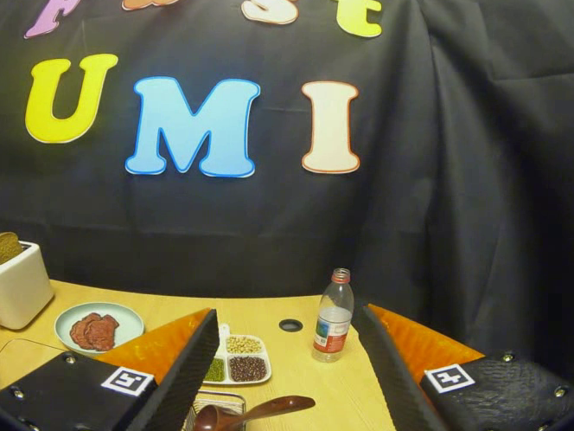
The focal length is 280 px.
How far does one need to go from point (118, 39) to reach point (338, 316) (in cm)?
99.2

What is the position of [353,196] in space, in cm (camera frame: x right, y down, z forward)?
(19.5, -6.0, 79.3)

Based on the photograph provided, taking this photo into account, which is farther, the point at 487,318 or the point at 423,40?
the point at 423,40

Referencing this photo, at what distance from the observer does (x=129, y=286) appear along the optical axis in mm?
700

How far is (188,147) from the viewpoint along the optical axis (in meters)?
0.673

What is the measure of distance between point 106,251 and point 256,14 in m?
0.936

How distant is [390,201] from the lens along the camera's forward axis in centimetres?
76.4

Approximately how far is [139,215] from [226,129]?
0.352 m

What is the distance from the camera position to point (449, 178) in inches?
25.36

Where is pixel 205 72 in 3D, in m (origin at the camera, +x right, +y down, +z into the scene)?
(-0.229, -0.445, 0.652)

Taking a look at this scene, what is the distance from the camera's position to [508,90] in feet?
1.562

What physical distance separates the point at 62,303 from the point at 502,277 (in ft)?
3.594

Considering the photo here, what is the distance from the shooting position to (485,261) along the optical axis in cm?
55.2

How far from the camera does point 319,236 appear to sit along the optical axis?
78.9 centimetres

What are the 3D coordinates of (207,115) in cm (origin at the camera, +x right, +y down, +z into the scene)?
(-21.0, -29.6, 67.0)

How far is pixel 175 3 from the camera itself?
58.5 cm

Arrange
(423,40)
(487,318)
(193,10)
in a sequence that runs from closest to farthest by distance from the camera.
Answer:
(487,318), (193,10), (423,40)

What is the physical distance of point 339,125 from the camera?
29.29 inches

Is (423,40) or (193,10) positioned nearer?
(193,10)

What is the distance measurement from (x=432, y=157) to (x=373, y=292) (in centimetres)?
48.0

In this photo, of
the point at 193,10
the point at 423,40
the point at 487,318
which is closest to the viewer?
the point at 487,318

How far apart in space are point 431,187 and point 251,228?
52.3 cm
